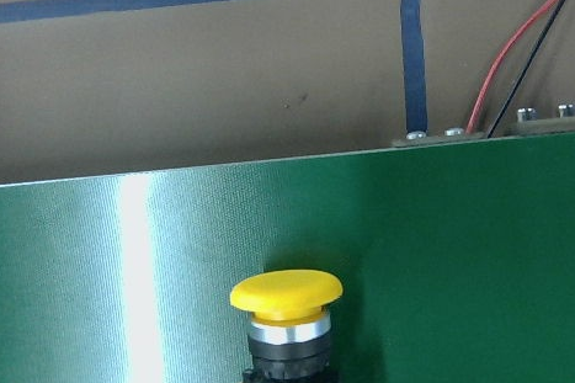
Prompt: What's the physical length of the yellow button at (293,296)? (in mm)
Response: 39

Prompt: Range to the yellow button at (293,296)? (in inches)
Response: 8.0

